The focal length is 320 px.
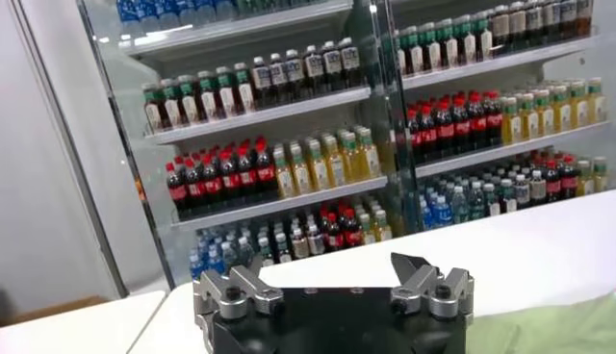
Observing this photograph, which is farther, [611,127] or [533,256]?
[611,127]

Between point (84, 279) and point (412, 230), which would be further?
point (84, 279)

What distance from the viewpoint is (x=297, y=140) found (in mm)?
1415

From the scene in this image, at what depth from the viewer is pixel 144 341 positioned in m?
0.432

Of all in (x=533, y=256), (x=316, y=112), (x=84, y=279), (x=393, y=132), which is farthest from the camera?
(x=84, y=279)

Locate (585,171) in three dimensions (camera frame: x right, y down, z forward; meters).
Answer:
(1.189, -0.045, 1.347)

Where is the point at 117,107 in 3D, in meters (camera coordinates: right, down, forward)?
(-0.652, -0.256, 1.079)

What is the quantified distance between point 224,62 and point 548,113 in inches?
56.30

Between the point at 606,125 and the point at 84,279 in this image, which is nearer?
the point at 606,125

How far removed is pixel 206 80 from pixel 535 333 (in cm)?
120.7

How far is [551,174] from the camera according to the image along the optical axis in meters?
1.343

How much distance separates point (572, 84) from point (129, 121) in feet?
5.830

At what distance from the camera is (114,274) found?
1.905 m

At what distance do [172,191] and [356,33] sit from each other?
0.956 meters

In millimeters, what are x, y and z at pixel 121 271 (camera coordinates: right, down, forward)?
(-1143, 549, 1931)

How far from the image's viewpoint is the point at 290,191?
4.205ft

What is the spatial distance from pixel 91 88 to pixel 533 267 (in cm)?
205.0

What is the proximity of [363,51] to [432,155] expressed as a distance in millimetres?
507

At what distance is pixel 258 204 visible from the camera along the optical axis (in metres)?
1.260

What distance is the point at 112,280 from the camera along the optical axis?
191.4cm

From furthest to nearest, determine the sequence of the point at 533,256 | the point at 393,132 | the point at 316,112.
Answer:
the point at 316,112 > the point at 393,132 > the point at 533,256

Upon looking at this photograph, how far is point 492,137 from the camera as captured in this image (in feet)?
4.377

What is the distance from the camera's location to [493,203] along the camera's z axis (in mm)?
1348
